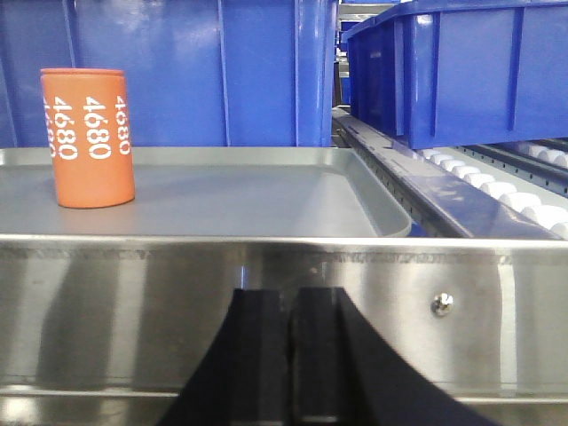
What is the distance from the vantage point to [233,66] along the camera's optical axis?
0.41 m

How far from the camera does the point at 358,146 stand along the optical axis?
1.440 ft

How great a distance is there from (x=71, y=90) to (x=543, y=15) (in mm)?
521

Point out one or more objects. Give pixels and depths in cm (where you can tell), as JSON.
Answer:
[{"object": "grey tray", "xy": [267, 200]}, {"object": "rail", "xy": [390, 303], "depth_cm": 18.4}]

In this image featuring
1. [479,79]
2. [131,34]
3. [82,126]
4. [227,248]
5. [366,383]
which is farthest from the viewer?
[479,79]

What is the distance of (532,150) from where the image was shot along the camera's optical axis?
22.23 inches

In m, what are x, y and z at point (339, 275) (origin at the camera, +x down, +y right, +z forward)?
(0.032, 0.023, 0.184)

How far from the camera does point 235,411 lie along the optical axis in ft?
0.23

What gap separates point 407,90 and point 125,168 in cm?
38.7

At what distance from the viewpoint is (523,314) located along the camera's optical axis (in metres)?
0.18

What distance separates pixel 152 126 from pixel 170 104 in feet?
0.10

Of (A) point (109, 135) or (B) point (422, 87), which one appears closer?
(A) point (109, 135)

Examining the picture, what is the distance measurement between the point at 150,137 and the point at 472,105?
387 millimetres

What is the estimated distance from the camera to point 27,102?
1.392ft

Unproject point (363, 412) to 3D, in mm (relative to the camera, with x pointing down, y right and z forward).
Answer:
(33, 12, 68)

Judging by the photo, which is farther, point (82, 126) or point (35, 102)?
point (35, 102)

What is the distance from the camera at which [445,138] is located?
1.835 ft

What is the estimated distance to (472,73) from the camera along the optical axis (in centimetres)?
53.5
